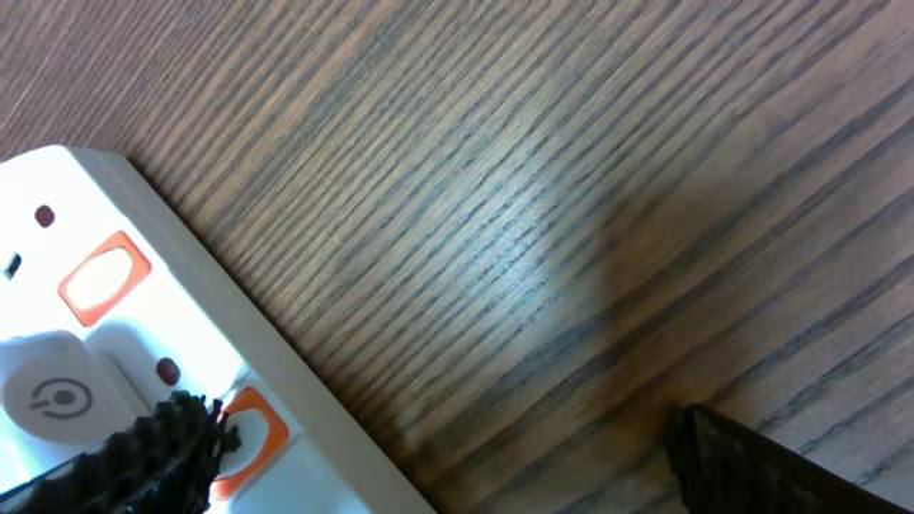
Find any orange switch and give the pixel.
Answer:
(246, 426)
